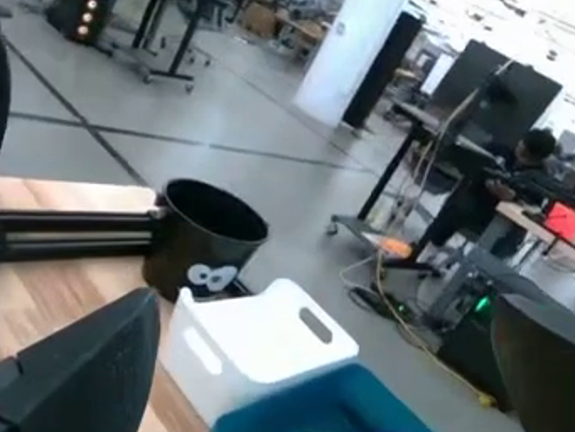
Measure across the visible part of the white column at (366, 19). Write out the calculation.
Actual size ≈ 52.8 cm
Opposite edges: (342, 6), (388, 31)
Apparent size = √((388 − 342)² + (31 − 6)²) = 52 px
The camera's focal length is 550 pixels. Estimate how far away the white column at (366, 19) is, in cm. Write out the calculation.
Distance = focal length × actual size ÷ apparent size = 550 × 52.8 ÷ 52 = 558.5 cm
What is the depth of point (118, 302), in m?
0.099
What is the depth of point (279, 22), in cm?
638.7
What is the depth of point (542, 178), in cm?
351.6
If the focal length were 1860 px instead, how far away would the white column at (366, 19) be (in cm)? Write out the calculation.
Distance = focal length × actual size ÷ apparent size = 1860 × 52.8 ÷ 52 = 1888.6 cm
